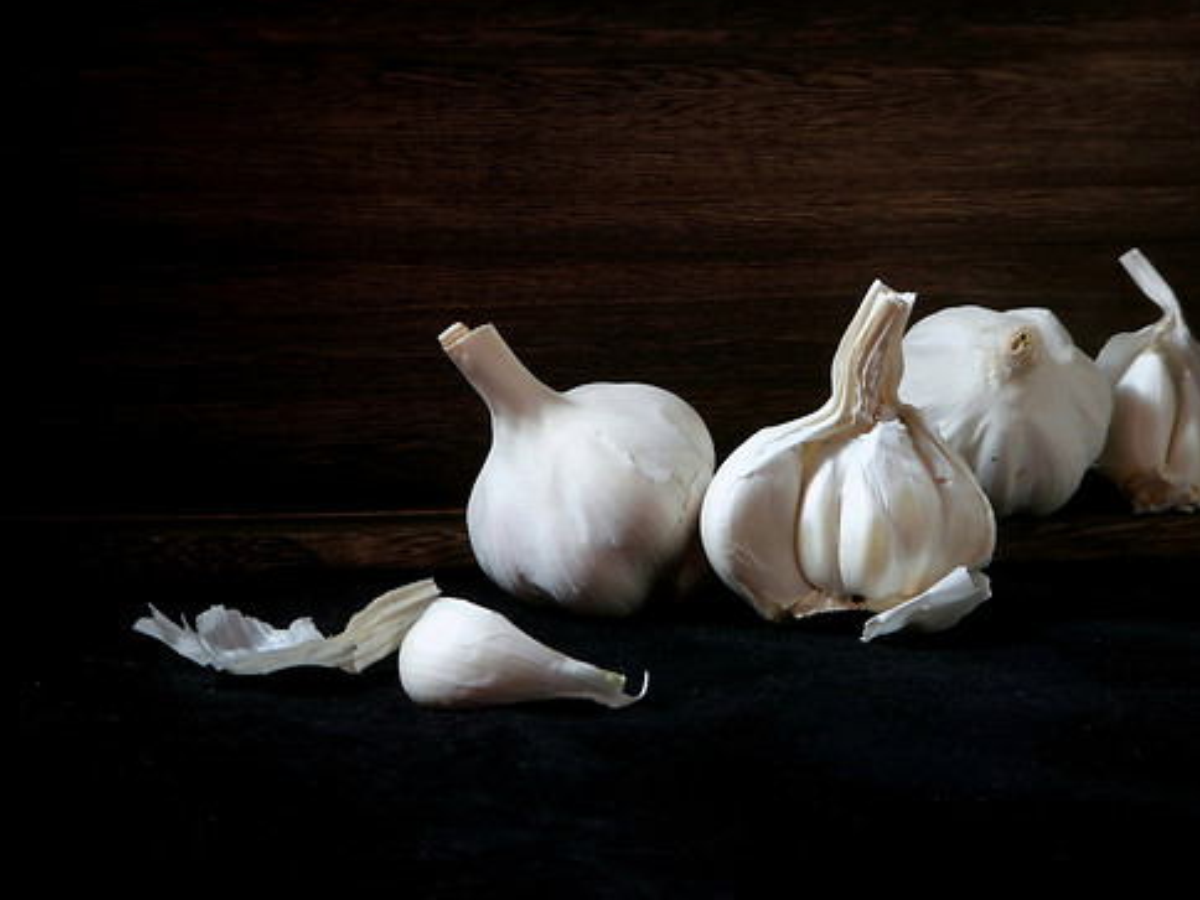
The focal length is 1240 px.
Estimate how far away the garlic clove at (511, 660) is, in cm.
20.8
